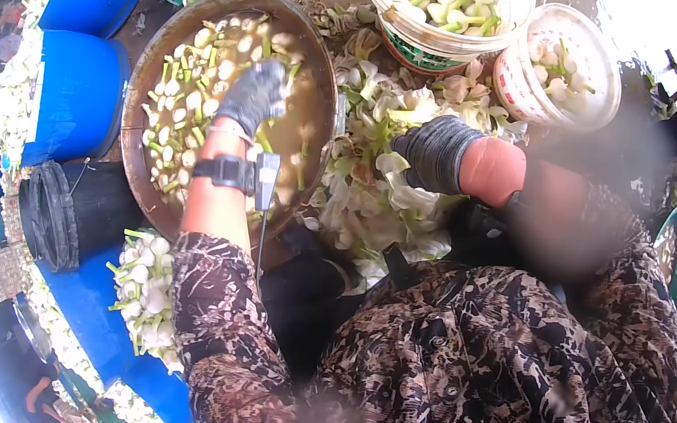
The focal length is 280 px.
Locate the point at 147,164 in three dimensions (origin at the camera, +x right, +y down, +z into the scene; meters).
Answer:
(-0.553, -0.135, 0.652)

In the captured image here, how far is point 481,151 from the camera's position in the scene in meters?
0.24

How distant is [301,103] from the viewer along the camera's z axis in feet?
1.74

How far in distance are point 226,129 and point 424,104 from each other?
1.236 feet

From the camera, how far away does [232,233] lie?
29.9 cm

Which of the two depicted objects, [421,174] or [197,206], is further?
[421,174]

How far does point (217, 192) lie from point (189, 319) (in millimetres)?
136

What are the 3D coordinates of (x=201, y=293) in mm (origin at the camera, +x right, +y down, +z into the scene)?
(-134, 81, 239)

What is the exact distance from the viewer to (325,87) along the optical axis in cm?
51.4

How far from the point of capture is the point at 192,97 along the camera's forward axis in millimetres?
577

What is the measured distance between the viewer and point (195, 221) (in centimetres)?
26.4

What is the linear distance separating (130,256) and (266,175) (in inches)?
24.76

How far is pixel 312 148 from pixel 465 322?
438 mm

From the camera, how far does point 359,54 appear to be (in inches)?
23.53

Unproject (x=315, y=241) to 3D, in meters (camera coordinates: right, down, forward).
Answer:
(-0.057, 0.076, 0.703)

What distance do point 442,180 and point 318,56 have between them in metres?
0.39

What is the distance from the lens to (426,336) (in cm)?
21.5

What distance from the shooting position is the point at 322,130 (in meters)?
0.54

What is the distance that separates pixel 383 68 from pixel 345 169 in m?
0.28
